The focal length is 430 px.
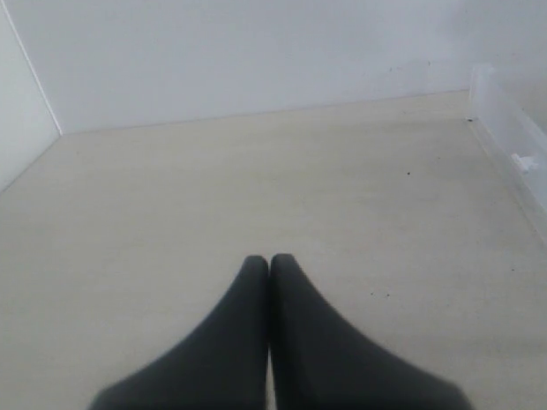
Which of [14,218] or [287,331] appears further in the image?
[14,218]

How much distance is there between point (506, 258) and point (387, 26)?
1.006 feet

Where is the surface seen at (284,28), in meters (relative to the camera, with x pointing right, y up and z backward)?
(0.013, 0.205, -0.499)

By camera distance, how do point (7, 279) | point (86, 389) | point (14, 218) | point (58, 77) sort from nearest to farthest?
point (86, 389), point (7, 279), point (14, 218), point (58, 77)

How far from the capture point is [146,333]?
294mm

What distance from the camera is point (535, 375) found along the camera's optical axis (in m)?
0.237

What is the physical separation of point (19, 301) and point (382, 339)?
0.880 ft

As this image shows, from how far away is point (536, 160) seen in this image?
0.342m

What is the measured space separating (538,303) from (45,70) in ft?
1.882

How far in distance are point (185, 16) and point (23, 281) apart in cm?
32.9

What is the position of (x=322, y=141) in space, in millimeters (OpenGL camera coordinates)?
(55, 71, -484)

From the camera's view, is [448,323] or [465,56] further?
[465,56]

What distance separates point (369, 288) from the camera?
0.299m

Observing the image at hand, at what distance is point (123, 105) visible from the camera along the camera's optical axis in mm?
567

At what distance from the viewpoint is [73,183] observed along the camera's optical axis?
1.580 feet

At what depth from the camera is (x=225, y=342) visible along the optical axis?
2.89 inches

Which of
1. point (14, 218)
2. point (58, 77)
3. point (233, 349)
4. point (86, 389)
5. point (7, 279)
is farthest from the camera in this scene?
point (58, 77)

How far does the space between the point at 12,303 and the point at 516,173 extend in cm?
41.3

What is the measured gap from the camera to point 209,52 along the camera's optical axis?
0.520m

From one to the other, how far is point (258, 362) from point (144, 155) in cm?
48.0

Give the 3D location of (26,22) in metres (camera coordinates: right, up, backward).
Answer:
(-0.293, 0.217, -0.510)

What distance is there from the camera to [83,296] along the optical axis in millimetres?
331

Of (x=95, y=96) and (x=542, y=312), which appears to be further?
(x=95, y=96)
